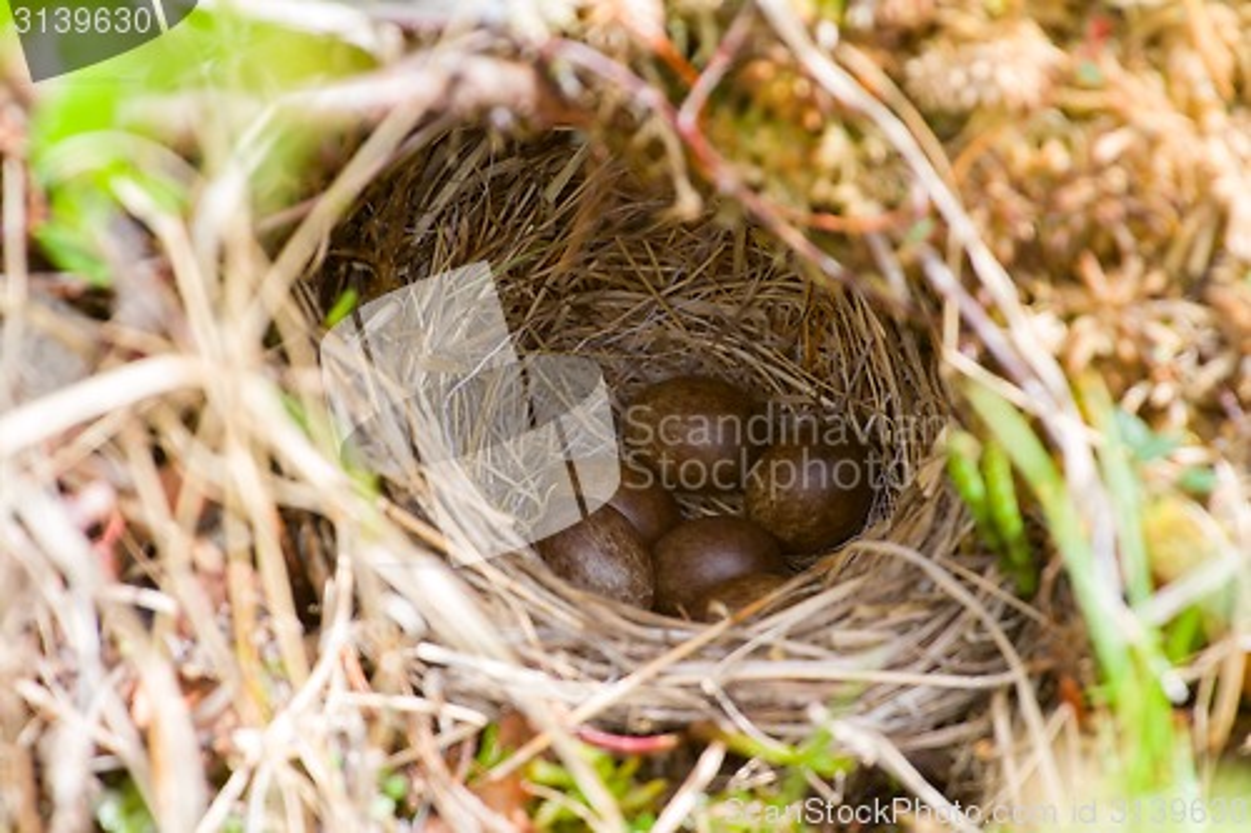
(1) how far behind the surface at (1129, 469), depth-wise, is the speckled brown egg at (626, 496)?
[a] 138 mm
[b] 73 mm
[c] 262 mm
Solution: [b] 73 mm
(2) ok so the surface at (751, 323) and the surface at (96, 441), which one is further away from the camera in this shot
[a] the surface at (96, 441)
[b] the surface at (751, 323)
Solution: [b] the surface at (751, 323)
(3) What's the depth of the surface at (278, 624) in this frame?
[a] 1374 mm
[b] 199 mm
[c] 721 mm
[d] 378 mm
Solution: [b] 199 mm
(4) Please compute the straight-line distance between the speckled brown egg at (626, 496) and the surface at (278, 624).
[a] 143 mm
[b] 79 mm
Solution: [b] 79 mm
